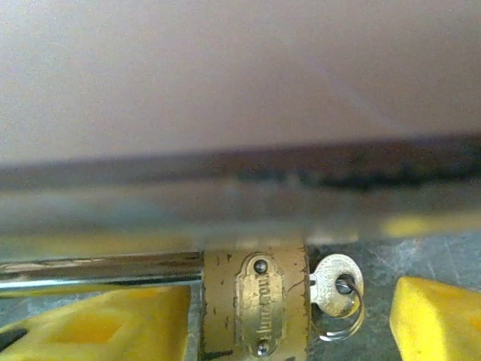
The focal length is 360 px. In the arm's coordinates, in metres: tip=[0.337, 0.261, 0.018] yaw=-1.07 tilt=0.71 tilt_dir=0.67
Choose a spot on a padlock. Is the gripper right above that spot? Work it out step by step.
Padlock: at (258, 308)
Where the gripper would land: (295, 292)
Error right in the picture ≈ -0.006 m
Error up in the picture ≈ -0.002 m
Picture right, in the arm's axes = (cos(yaw), sin(yaw)) = (cos(-1.07), sin(-1.07)) = (0.480, -0.877)
Picture up, in the arm's axes = (-sin(yaw), cos(yaw)) = (0.877, 0.480)
Move = error right · picture right + error up · picture up = -0.006 · (0.480, -0.877) + (-0.002) · (0.877, 0.480) = (-0.005, 0.004) m
Goal = tip + move = (0.337, 0.261) + (-0.005, 0.004) = (0.332, 0.265) m
Distance to move = √((-0.005)² + 0.004²) = 0.006 m
Lined up (within 0.02 m)? 0.006 < 0.02, so yes
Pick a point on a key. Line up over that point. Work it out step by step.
Key: at (335, 287)
Where the gripper would land: (295, 292)
Error right in the picture ≈ 0.011 m
Error up in the picture ≈ 0.001 m
Picture right, in the arm's axes = (cos(yaw), sin(yaw)) = (cos(-1.07), sin(-1.07)) = (0.480, -0.877)
Picture up, in the arm's axes = (-sin(yaw), cos(yaw)) = (0.877, 0.480)
Move = error right · picture right + error up · picture up = 0.011 · (0.480, -0.877) + 0.001 · (0.877, 0.480) = (0.006, -0.009) m
Goal = tip + move = (0.337, 0.261) + (0.006, -0.009) = (0.343, 0.252) m
Distance to move = √(0.006² + (-0.009)²) = 0.011 m
Lined up before the move (within 0.02 m)? 0.011 < 0.02, so yes
